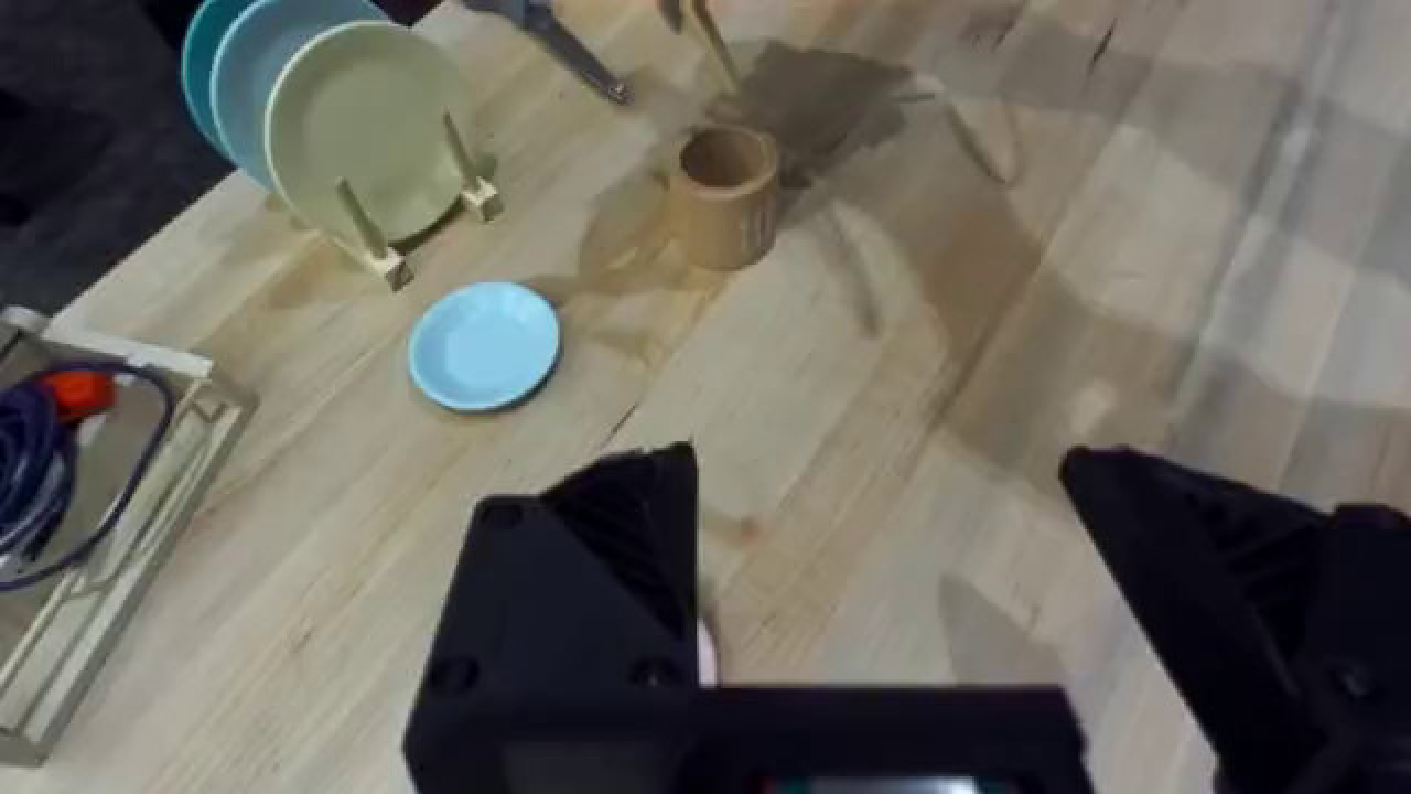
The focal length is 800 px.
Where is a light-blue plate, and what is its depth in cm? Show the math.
Pixel: (488, 347)
Edges: (408, 347), (561, 347)
Size in the image = 561 - 408 = 153 px
True size ≈ 8.1 cm
Depth = focal length · true size / size in the image = 800 · 8.1 / 153 = 42.4 cm
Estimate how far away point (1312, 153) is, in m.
0.478
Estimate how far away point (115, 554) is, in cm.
37.4
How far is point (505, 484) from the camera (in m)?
0.393
